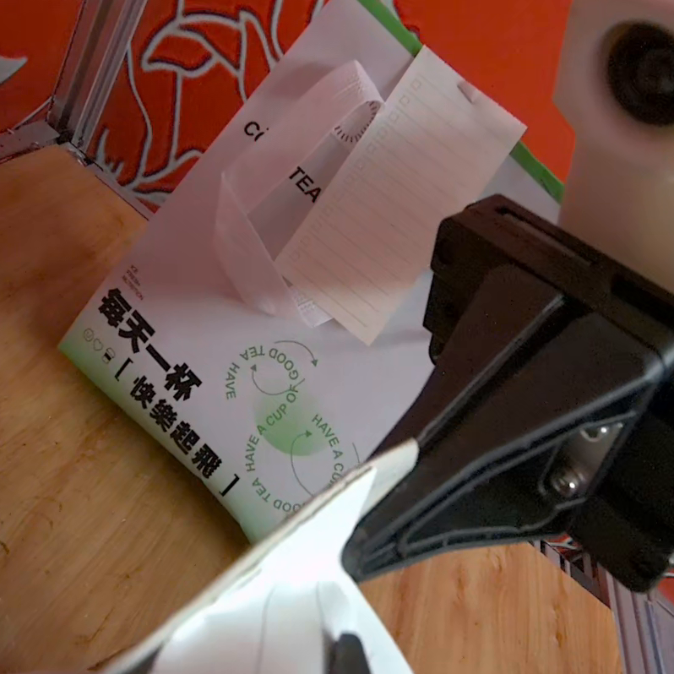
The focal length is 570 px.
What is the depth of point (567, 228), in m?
0.167
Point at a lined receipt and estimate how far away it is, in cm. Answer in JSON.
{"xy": [428, 155], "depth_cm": 31.1}
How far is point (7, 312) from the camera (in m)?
0.384
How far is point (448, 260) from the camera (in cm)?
17.6
